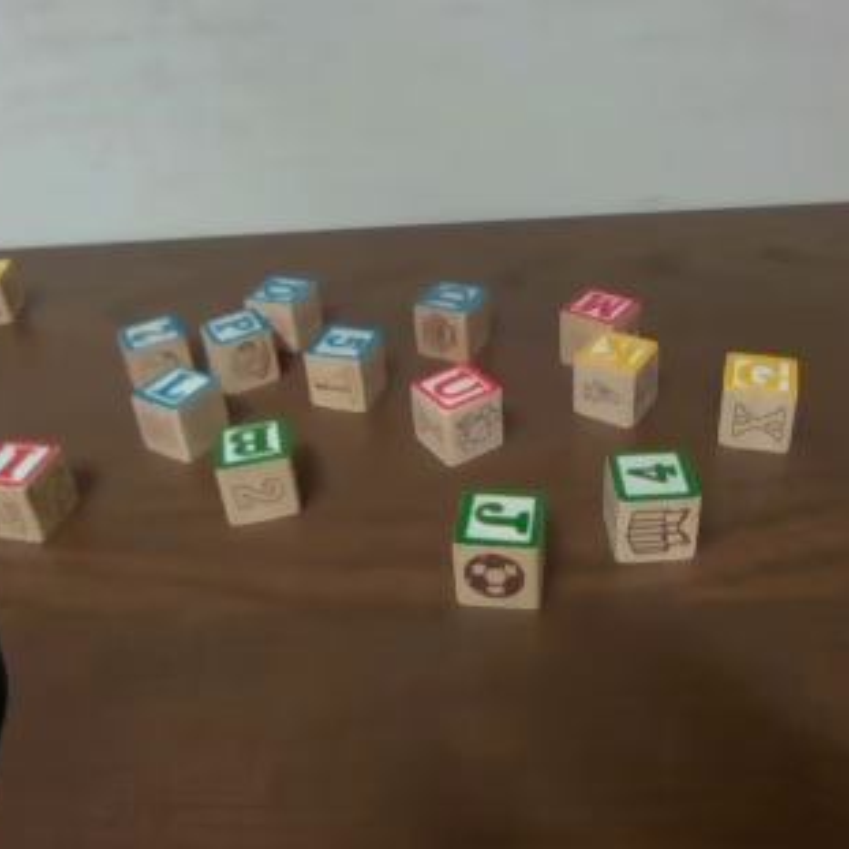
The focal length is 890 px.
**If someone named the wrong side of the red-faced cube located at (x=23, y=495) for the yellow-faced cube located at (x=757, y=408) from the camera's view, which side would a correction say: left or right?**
right

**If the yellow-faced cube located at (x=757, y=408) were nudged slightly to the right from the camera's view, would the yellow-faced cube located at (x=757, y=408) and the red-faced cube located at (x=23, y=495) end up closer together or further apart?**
further apart

